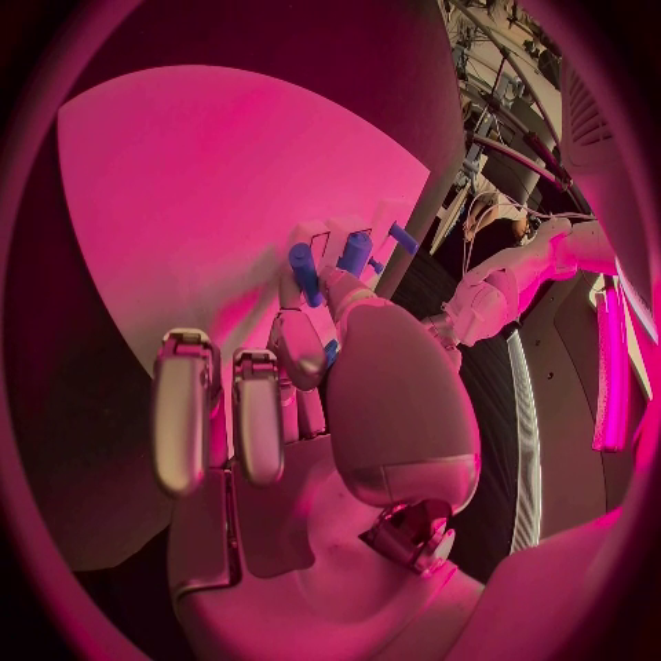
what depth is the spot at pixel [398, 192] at ~20.2cm.
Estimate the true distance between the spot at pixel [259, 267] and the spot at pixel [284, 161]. ~5.4cm.
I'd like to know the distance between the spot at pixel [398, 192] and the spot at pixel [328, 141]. ~15.3cm.
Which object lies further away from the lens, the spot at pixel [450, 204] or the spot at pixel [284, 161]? The spot at pixel [450, 204].
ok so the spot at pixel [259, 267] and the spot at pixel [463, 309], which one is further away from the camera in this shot The spot at pixel [463, 309].
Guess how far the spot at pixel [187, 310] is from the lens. ~8.4cm.
